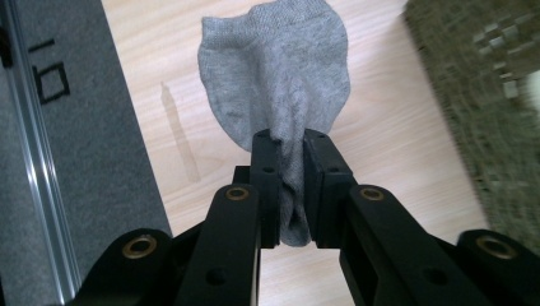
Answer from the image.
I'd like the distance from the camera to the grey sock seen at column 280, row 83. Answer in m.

Approx. 0.117 meters.

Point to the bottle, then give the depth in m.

I can't tell, because I don't see any bottle.

